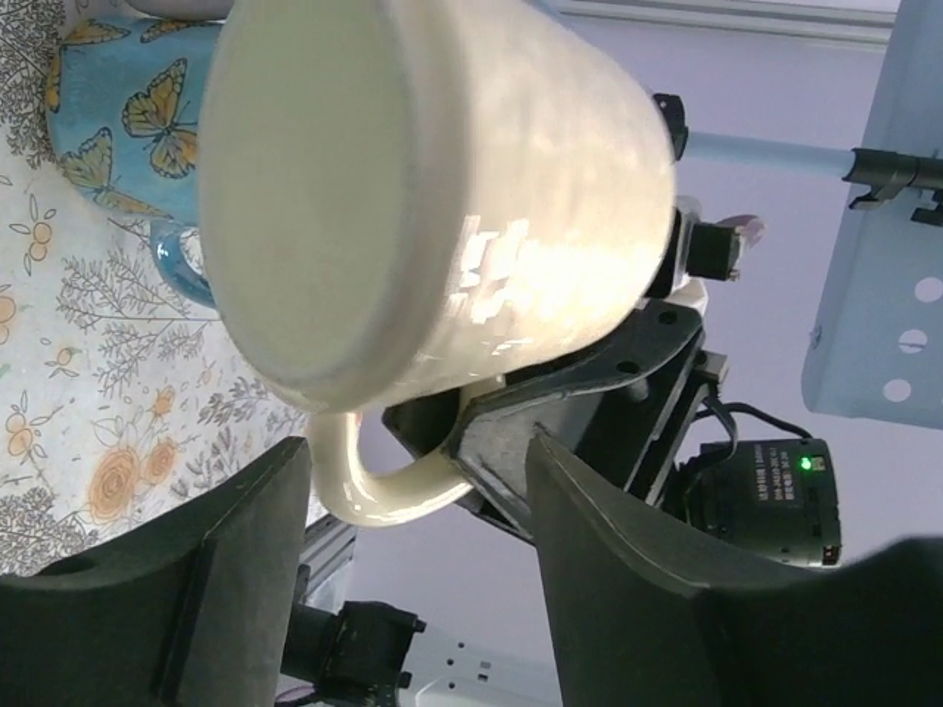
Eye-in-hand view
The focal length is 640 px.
How far sideways must you move the gripper to be aligned with the mug at x=438, y=162?
Right by 0.003 meters
